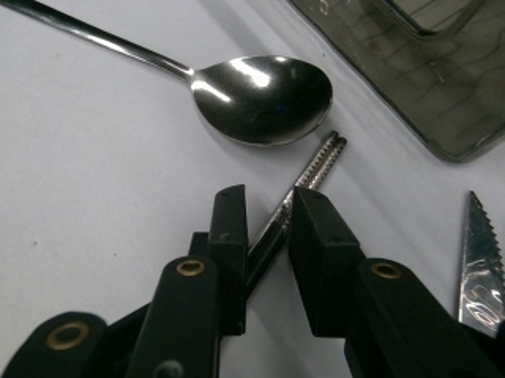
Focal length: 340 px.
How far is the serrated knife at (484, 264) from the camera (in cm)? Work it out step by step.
Actual size ≈ 1.3 cm
Edge pixels: (461, 264), (502, 264)
Apparent size = 502 - 461 = 41 px
Depth = focal length · actual size / apparent size = 340 · 1.3 / 41 = 10.8 cm
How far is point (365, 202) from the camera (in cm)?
11.7
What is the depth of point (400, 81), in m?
0.118
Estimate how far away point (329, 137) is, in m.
0.124
